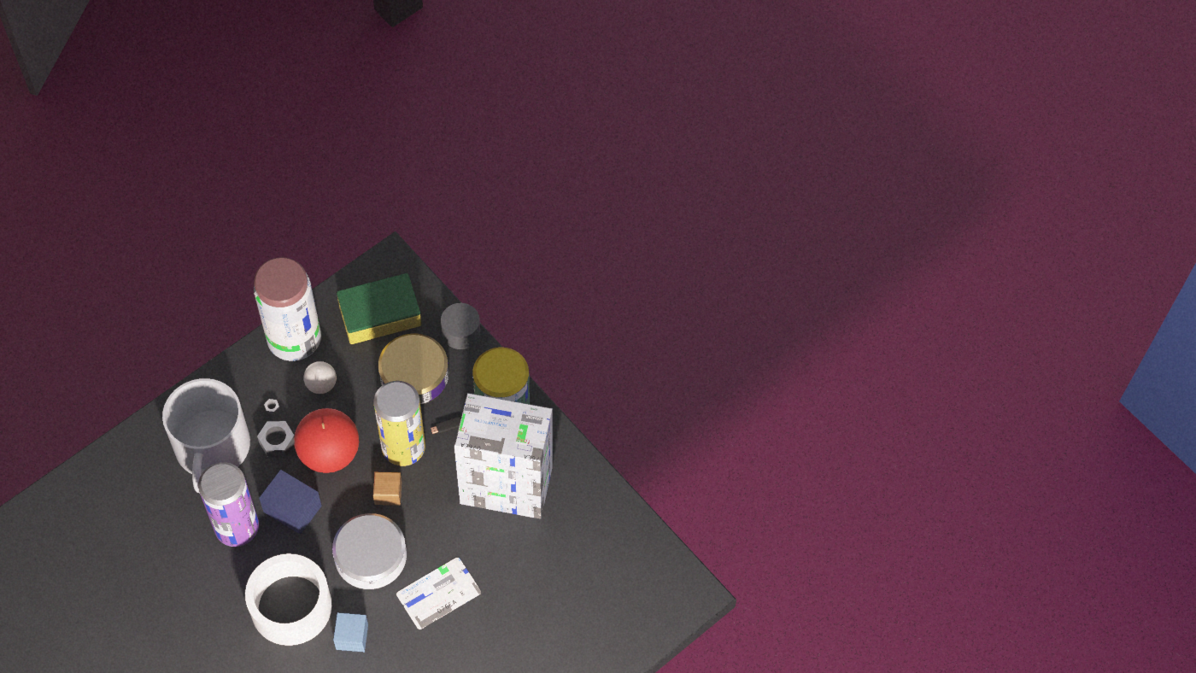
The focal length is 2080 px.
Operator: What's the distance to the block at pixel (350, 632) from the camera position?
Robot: approximately 2.39 m
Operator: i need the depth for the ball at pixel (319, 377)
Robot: approximately 2.53 m
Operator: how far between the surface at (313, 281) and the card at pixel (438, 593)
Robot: approximately 1.30 m
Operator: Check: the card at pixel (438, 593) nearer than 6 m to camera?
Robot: yes
